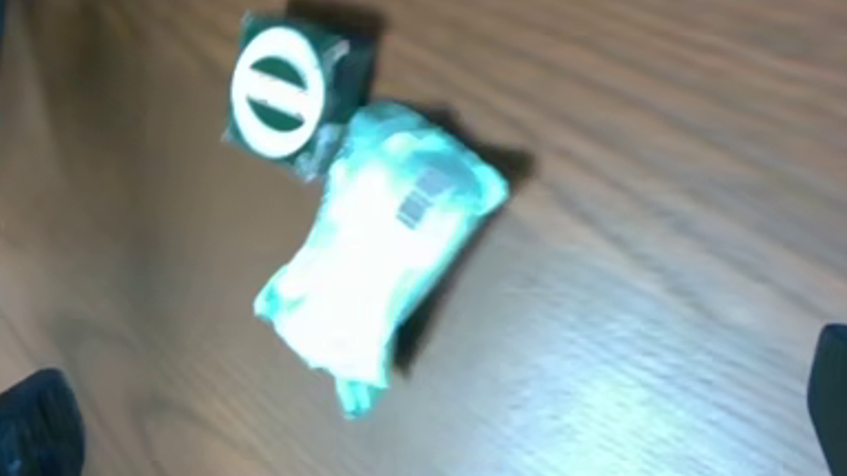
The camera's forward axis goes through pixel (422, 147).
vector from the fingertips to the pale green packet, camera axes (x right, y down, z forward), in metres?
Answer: (-0.002, -0.018, 0.182)
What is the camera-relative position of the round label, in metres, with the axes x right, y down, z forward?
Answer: (-0.063, -0.030, 0.319)
